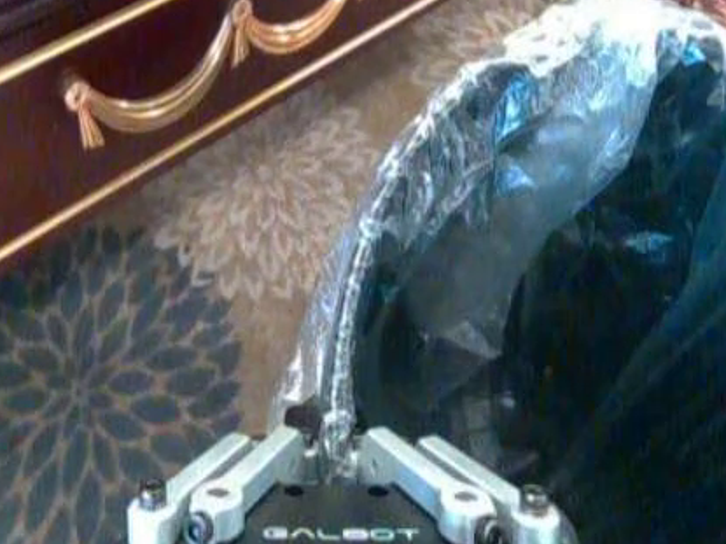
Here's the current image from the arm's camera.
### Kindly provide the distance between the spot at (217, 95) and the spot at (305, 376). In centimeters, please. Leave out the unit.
24.7

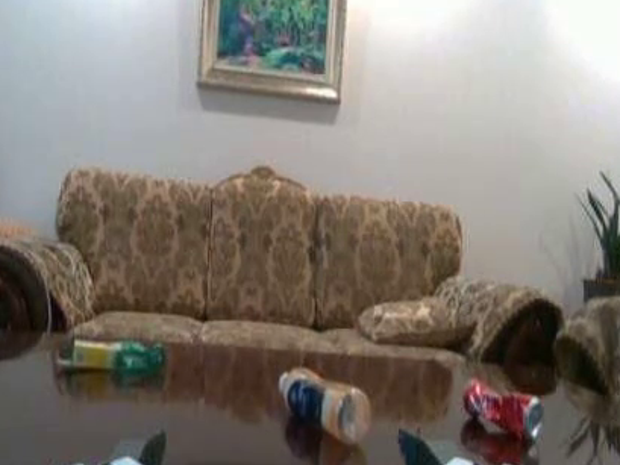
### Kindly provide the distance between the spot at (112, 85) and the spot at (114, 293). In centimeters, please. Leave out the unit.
92.2

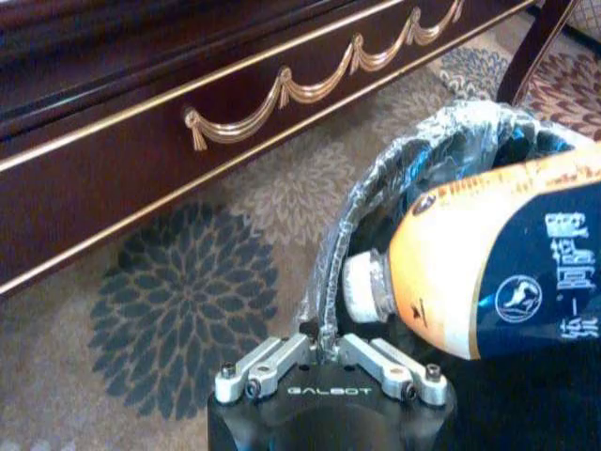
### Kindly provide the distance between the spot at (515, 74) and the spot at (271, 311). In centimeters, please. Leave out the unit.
89.3

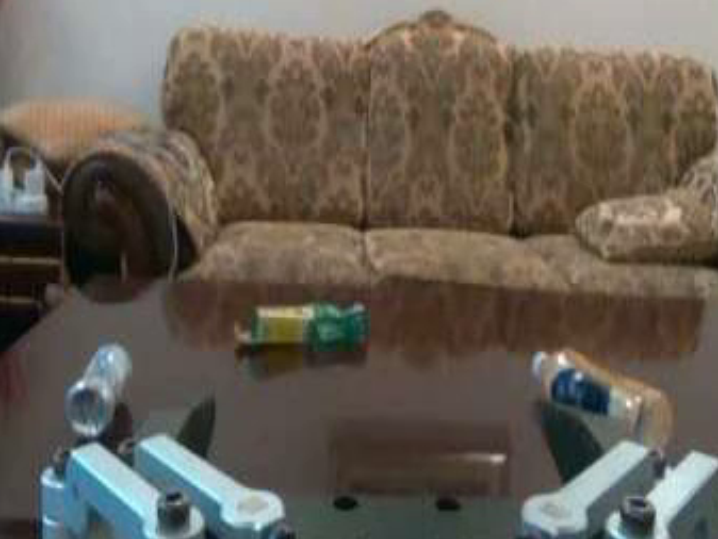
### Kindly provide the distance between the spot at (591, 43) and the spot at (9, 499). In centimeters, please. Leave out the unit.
260.0

